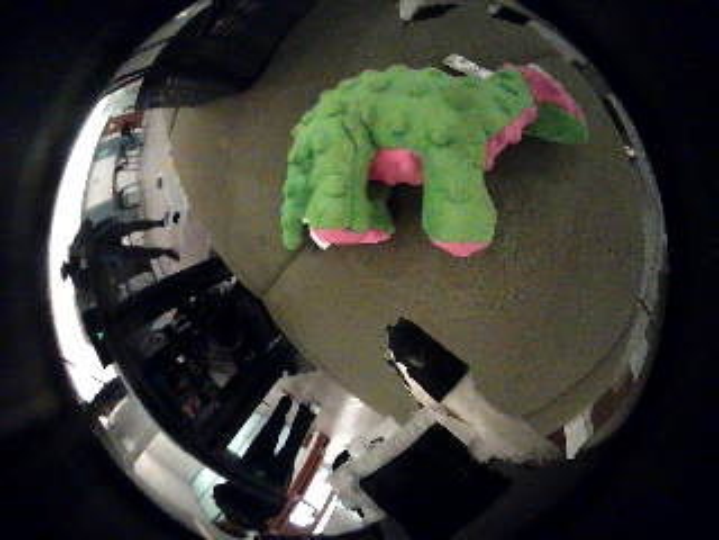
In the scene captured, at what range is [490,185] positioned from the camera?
0.349ft

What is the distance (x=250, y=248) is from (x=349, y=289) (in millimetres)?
158

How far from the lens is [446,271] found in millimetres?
143

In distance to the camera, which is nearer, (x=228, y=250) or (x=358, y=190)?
(x=358, y=190)

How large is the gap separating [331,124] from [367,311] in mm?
172

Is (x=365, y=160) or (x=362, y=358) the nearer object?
(x=365, y=160)

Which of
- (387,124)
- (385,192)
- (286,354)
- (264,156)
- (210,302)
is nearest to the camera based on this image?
(387,124)

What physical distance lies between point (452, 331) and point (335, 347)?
15.7 centimetres

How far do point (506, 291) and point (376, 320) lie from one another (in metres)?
0.14

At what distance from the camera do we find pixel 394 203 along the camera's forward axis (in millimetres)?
138

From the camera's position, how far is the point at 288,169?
0.410 feet

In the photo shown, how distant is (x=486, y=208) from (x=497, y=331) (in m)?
0.16

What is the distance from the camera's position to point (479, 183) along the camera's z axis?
0.211 ft

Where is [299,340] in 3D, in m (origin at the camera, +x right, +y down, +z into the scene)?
(-0.094, 0.125, 0.259)

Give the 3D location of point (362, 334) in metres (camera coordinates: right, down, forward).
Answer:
(0.007, 0.085, 0.201)

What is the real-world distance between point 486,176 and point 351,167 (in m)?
0.11

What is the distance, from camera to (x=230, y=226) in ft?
0.71

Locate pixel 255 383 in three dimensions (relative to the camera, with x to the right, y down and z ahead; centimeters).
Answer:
(-18.5, 21.5, 23.9)

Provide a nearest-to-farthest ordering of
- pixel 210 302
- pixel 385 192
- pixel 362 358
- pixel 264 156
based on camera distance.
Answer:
1. pixel 385 192
2. pixel 264 156
3. pixel 362 358
4. pixel 210 302

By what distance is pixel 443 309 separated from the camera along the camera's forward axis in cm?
15.7

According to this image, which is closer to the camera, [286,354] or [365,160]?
[365,160]

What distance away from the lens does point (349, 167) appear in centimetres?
8.4

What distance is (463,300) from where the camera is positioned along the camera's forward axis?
147 mm
